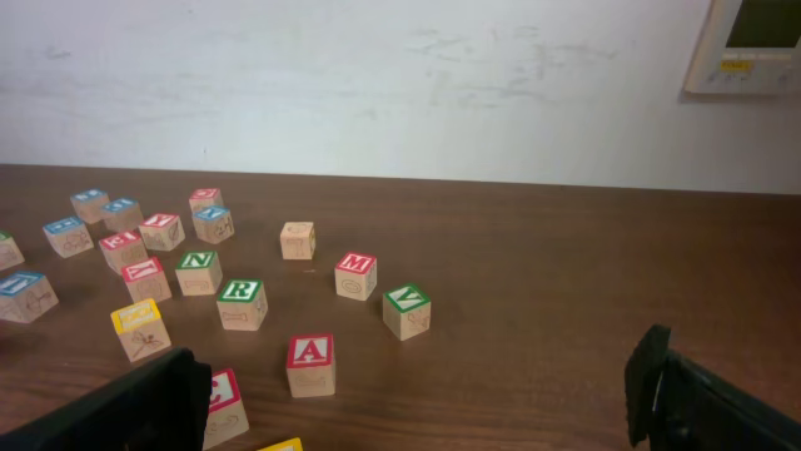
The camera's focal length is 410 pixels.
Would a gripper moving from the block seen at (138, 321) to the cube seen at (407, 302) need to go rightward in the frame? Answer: yes
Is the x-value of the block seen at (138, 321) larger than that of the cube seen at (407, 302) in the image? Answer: no
